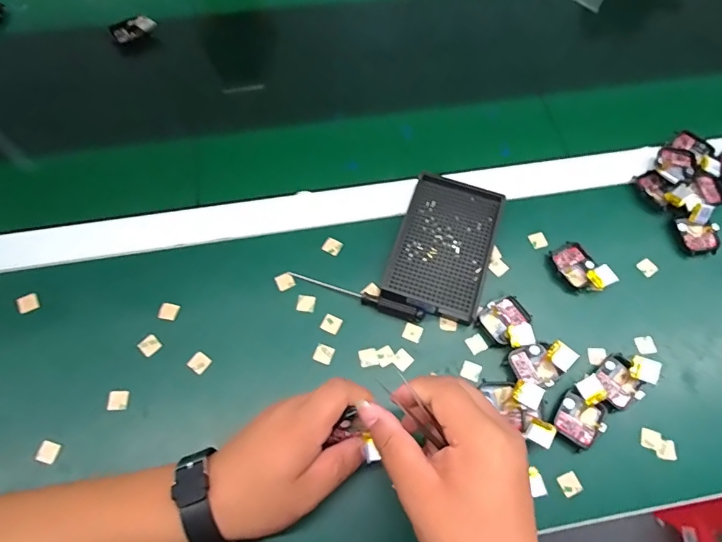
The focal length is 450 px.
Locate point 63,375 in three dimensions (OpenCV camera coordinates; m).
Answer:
(-0.264, 0.092, 0.395)

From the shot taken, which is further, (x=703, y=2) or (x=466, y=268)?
(x=703, y=2)

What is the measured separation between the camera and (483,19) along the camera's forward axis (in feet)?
2.251

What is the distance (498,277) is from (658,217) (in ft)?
0.610

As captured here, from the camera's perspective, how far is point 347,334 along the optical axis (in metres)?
0.411

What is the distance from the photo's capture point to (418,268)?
42.4cm

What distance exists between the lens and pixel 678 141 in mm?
497

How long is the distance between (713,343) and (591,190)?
0.186m

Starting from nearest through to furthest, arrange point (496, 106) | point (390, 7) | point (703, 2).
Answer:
1. point (496, 106)
2. point (390, 7)
3. point (703, 2)

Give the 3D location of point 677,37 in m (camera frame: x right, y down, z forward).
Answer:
(0.809, -0.597, 1.141)

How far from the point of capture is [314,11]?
0.597m

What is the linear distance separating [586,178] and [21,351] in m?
0.586

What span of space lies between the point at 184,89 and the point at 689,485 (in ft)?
2.903

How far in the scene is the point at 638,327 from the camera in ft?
1.370

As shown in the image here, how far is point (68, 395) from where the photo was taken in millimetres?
390

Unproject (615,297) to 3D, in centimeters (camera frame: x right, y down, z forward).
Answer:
(24.6, 2.6, 43.0)

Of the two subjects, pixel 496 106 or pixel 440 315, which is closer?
pixel 440 315

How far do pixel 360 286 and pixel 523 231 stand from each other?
0.177 meters

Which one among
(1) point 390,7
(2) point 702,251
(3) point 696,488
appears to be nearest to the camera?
(3) point 696,488

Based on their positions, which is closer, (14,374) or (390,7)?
(14,374)

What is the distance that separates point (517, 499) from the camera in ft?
0.848

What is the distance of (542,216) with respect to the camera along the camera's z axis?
1.512 feet

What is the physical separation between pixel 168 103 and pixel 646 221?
779 mm
